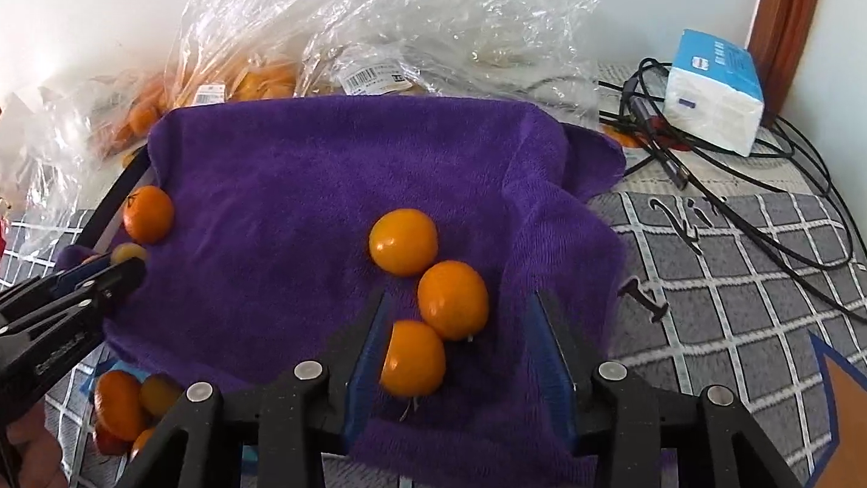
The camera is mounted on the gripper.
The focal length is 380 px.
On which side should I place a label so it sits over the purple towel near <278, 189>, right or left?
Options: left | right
left
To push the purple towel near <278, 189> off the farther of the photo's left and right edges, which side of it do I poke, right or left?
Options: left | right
left
